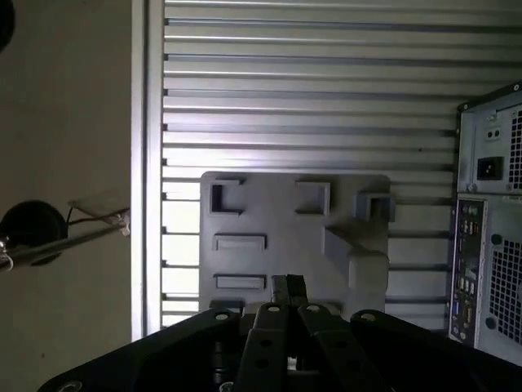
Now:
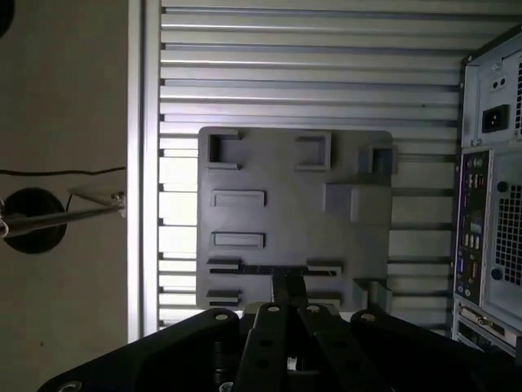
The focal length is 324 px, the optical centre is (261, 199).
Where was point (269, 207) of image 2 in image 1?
[269, 249]
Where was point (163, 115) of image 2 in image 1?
[166, 159]
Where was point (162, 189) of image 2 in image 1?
[165, 232]
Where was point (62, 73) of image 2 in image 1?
[61, 86]
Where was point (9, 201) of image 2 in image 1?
[9, 215]
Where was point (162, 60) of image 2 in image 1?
[164, 105]
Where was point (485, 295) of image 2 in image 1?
[480, 341]
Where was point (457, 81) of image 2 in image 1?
[453, 126]
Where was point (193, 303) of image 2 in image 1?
hidden
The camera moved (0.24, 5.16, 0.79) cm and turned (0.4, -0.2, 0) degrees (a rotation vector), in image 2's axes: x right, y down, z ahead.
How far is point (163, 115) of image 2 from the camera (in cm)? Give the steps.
In image 1: (166, 159)
Lens distortion: small
Corrected for the turn = (166, 159) rotated by (-0.4, 0.2, 0) degrees = (167, 161)
Disparity in y = 161 − 115 = 46 px
Pixels from centre = 161 − 199 = -38 px
Depth = (focal length × move down − pixels from centre × move ahead) / disparity = (324 × 5.16 − (-38) × 0.79) / 46 = (1671.84 − (-30.02)) / 46 = 1701.86 / 46 = 37.0 cm
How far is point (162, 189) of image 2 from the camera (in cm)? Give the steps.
In image 1: (165, 232)
Lens distortion: small
Corrected for the turn = (165, 232) rotated by (-0.4, 0.2, 0) degrees = (166, 234)
Disparity in y = 234 − 189 = 45 px
Pixels from centre = 234 − 199 = 35 px
Depth = (focal length × move down − pixels from centre × move ahead) / disparity = (324 × 5.16 − 35 × 0.79) / 45 = (1671.84 − 27.65) / 45 = 1644.19 / 45 = 36.5 cm
